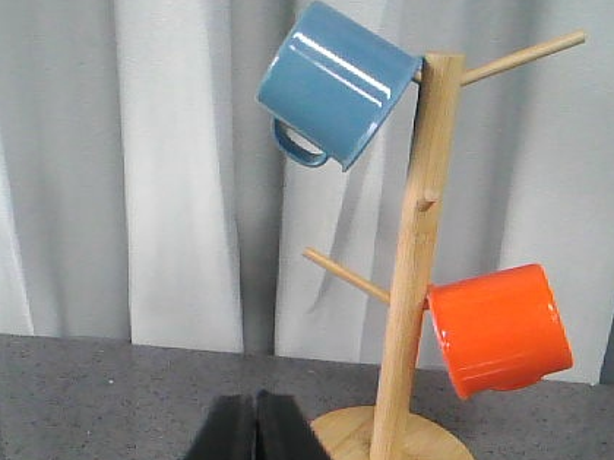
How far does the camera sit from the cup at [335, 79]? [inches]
14.7 inches

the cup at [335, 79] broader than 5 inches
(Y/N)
N

